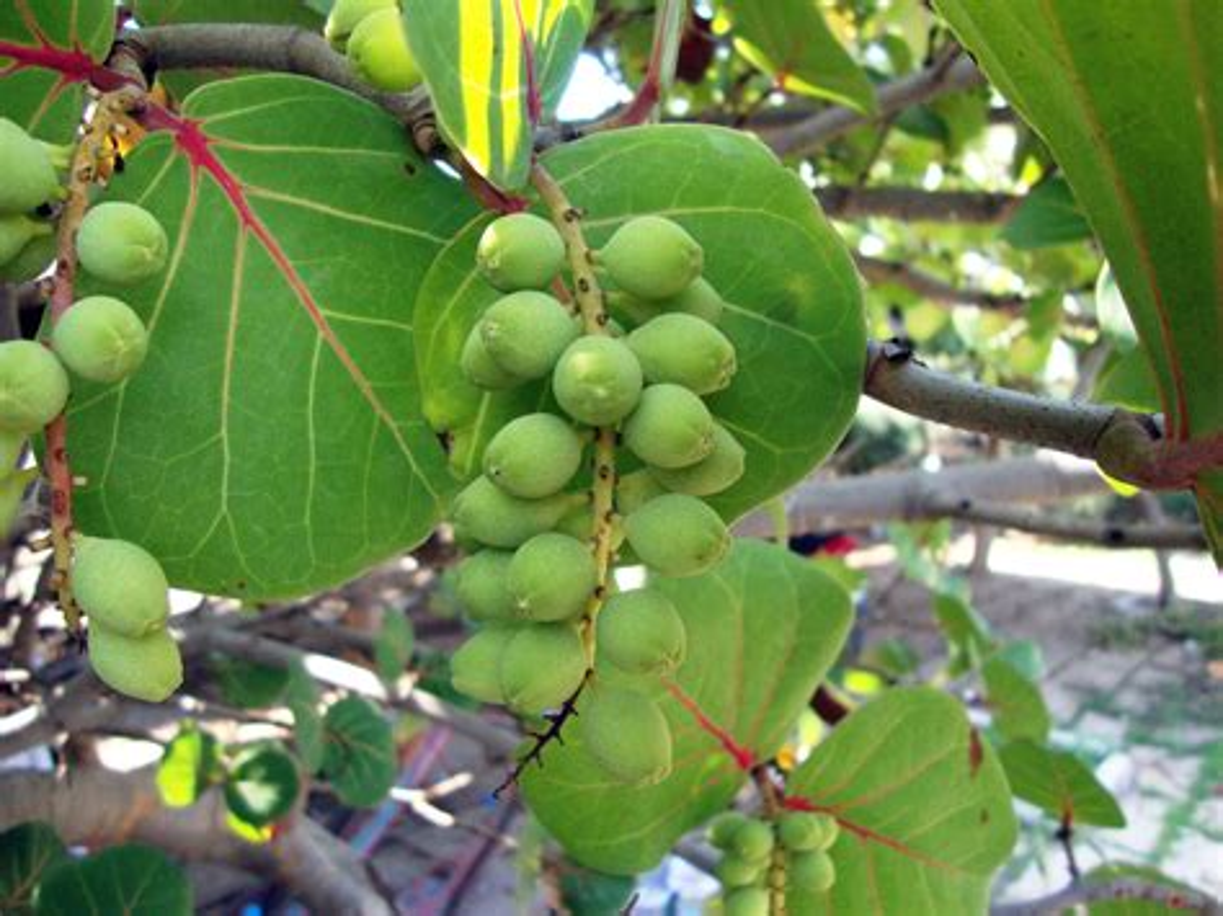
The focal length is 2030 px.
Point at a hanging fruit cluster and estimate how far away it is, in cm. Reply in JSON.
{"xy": [561, 499], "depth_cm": 34.5}
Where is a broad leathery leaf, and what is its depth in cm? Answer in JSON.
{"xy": [272, 344], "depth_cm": 38.0}
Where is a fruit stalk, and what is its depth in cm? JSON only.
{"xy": [58, 310], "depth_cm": 33.5}
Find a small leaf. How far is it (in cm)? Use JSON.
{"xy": [1059, 785], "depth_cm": 72.4}
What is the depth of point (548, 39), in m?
0.372
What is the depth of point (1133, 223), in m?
0.346
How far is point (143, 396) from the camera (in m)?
0.374
